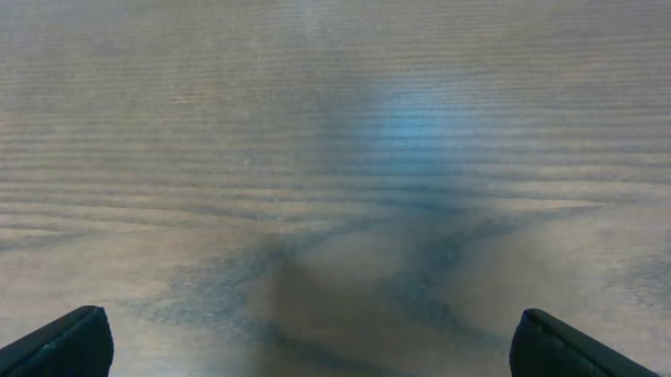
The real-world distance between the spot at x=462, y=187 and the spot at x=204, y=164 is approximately 13 centimetres.
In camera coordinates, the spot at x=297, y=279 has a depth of 20 centimetres.
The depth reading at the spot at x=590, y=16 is 26 centimetres.
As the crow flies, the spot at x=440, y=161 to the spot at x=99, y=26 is 23 centimetres.
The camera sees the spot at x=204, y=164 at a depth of 23 centimetres.
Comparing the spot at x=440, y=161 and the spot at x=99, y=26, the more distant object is the spot at x=99, y=26.
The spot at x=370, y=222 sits 21 centimetres from the camera.
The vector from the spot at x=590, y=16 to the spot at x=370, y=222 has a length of 19 centimetres.
